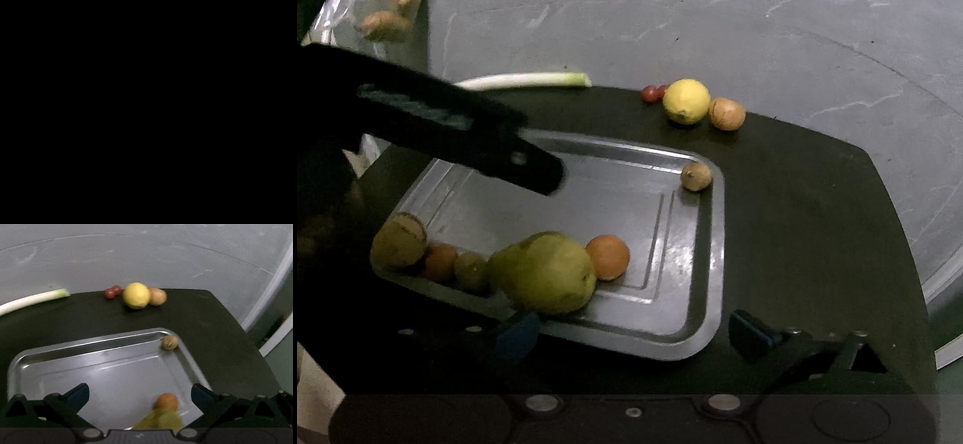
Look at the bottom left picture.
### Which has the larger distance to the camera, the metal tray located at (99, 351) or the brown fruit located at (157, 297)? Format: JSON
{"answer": "brown fruit"}

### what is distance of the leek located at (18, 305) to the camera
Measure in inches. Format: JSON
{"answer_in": 10.6}

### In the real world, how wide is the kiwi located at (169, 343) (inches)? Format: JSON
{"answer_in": 1.2}

